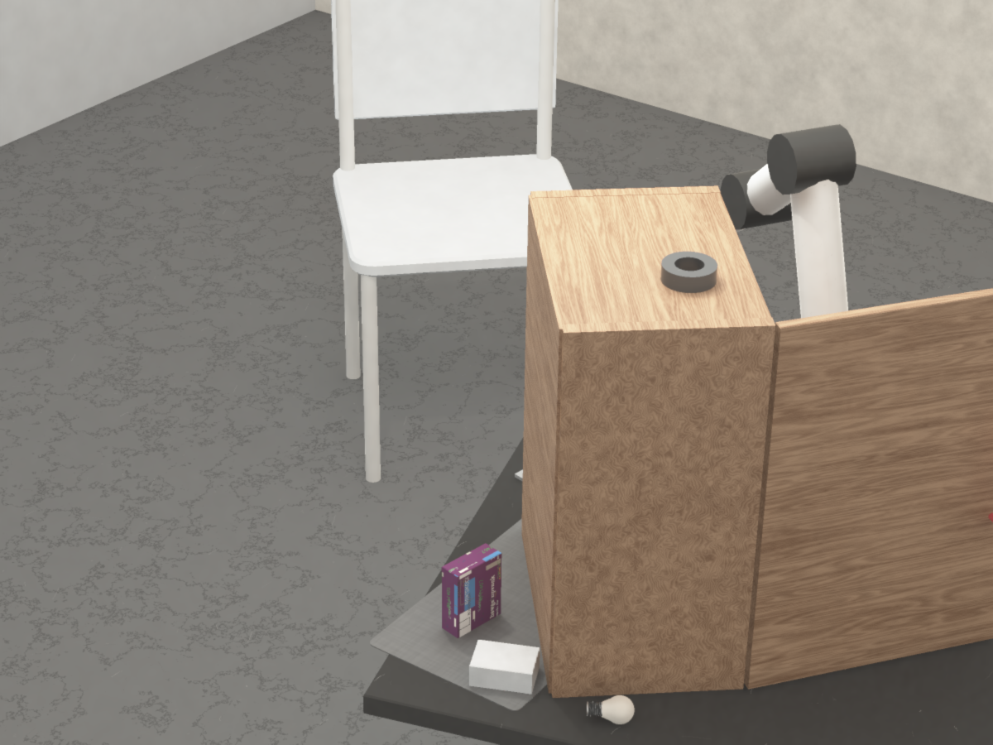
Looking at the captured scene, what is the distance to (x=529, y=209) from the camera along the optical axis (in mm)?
2402

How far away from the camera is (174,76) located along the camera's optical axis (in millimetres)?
5566

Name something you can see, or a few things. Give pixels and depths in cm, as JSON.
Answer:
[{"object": "bulb", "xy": [613, 709], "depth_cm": 231.3}]

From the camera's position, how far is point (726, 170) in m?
5.089

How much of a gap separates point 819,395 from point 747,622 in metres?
0.294

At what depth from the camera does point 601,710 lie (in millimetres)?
2322

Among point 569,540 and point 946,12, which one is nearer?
point 569,540

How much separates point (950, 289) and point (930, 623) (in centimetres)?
225.8

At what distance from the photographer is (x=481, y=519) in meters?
2.674

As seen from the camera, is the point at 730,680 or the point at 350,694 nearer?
the point at 730,680

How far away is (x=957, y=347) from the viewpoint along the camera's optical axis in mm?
2228

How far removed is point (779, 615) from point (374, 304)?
1518mm

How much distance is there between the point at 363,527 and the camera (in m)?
3.762

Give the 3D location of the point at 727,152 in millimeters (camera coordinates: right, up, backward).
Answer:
(572, 544, -5181)

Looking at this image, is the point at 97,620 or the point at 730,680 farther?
the point at 97,620

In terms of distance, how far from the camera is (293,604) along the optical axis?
11.685 feet

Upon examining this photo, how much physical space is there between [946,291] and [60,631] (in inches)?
82.85

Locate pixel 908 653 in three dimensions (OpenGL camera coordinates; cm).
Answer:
(47.8, -32.6, -243.2)
